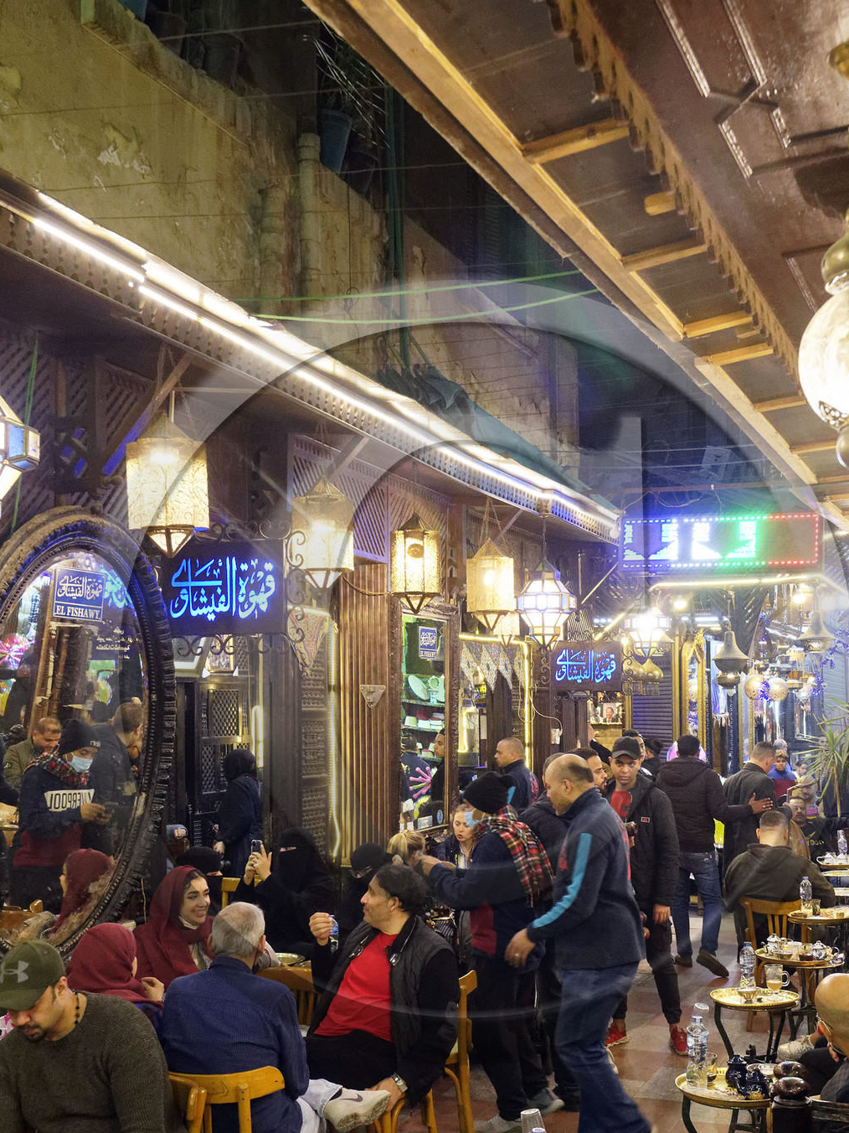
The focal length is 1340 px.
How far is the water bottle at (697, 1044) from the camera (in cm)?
436.8
